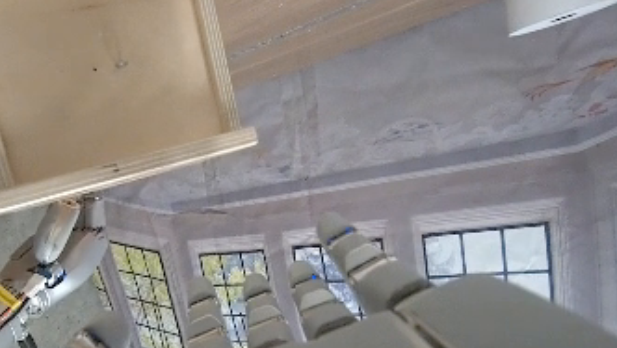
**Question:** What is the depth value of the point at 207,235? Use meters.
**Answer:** Approximately 0.882m.

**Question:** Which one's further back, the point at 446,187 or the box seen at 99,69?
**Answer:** The point at 446,187.

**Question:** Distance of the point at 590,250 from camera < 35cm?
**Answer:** No.

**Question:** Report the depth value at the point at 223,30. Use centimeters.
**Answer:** Approximately 43.2cm.

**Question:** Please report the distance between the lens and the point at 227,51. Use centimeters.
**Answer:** Approximately 51.6cm.

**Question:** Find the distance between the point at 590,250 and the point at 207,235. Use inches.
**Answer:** Approximately 25.6in.

